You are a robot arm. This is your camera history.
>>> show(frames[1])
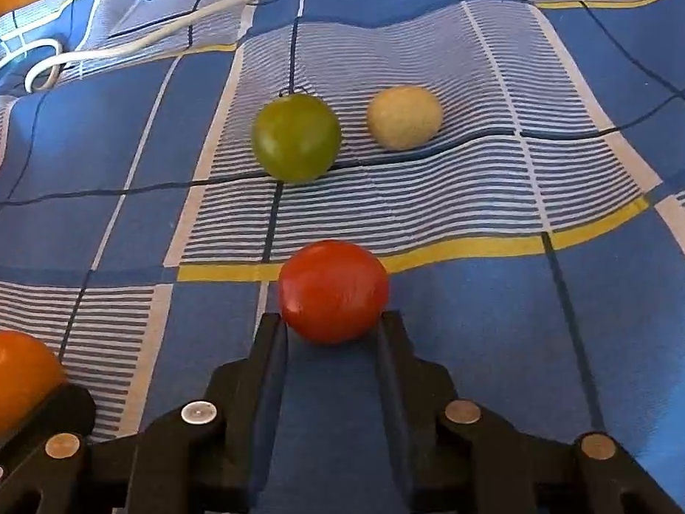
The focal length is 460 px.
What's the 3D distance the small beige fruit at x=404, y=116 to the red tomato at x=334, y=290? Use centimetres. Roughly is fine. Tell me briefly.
My estimate is 8 cm.
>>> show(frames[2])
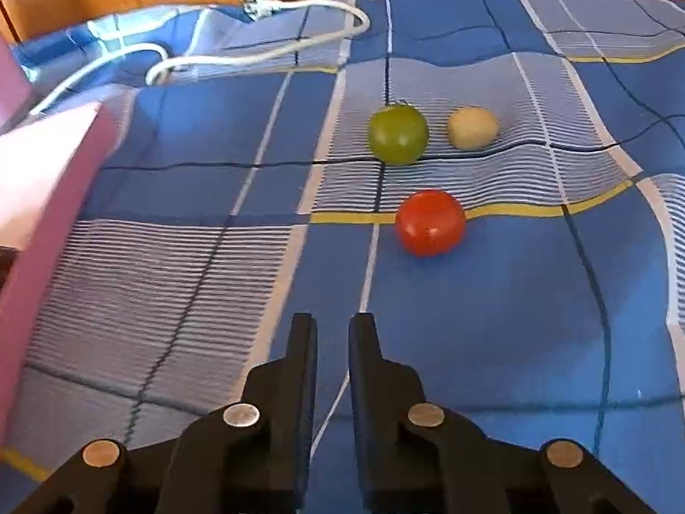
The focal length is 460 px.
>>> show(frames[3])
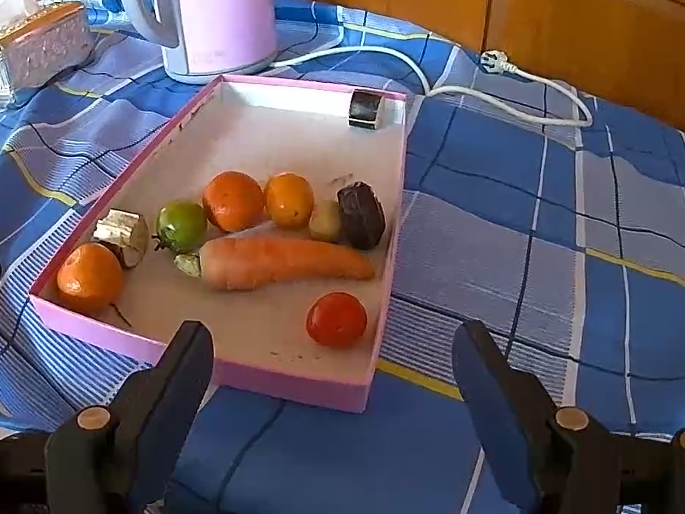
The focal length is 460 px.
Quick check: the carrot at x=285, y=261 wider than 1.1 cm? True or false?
true
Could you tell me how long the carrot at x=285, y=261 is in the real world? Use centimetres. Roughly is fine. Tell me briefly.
9 cm, roughly.
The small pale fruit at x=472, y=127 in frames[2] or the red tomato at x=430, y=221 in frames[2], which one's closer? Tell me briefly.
The red tomato is the nearer one.
